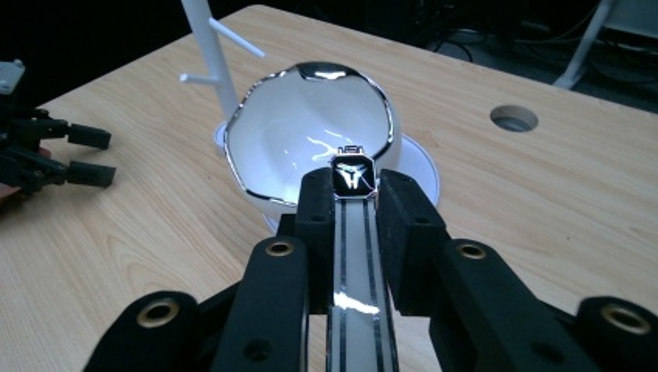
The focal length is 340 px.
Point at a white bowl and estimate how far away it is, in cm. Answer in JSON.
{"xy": [315, 109], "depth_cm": 29.9}
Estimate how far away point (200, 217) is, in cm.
32.0
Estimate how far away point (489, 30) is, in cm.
176.1
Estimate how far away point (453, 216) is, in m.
0.296
